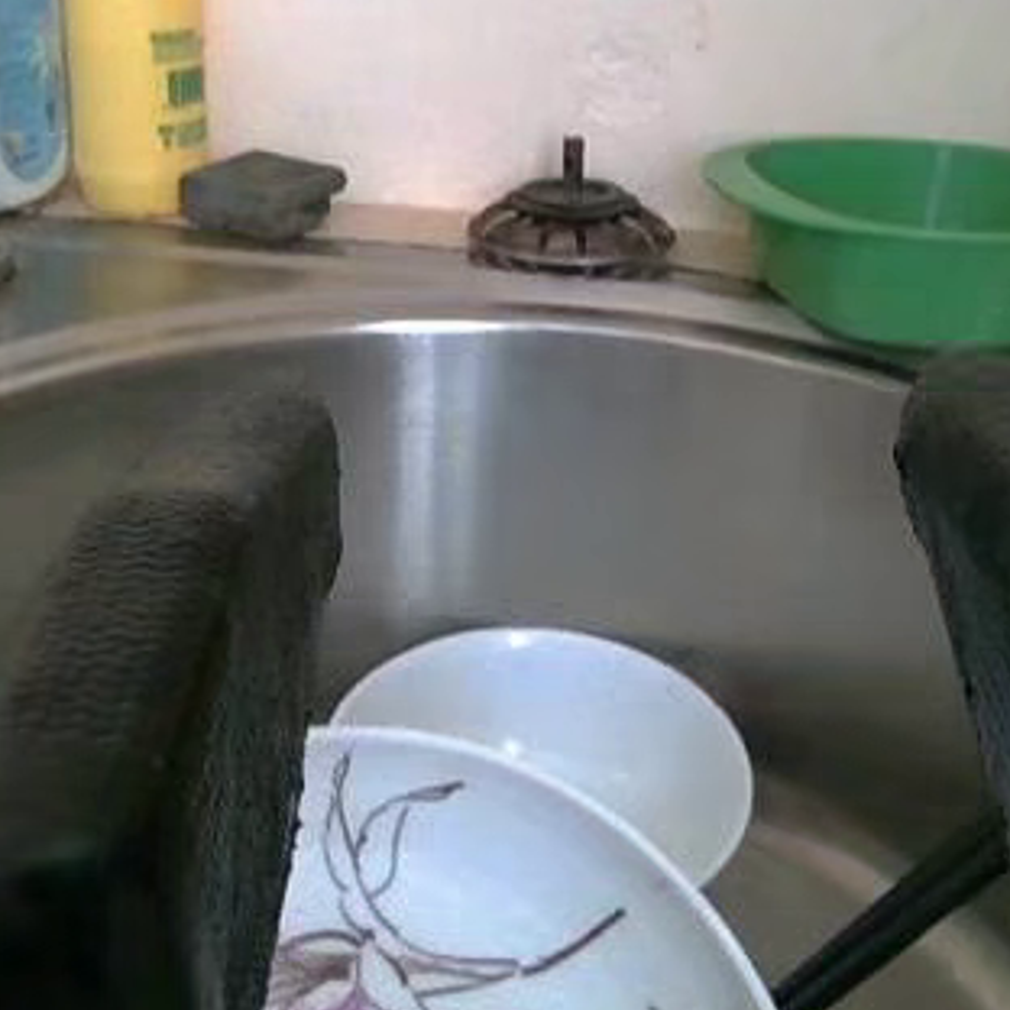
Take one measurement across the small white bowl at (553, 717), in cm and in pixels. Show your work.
True span ~ 11.8 cm
Edges: (406, 652), (750, 804)
Span in pixels = sqrt((750 - 406)**2 + (804 - 652)**2) = 376 px
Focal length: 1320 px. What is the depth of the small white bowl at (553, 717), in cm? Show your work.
Depth = focal length * true span / span in pixels = 1320 * 11.8 / 376 = 41.4 cm
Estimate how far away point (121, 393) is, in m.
0.397
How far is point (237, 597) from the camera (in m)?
0.067
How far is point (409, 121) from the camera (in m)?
0.530
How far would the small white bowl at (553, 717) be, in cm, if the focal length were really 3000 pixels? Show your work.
Depth = focal length * true span / span in pixels = 3000 * 11.8 / 376 = 94.1 cm
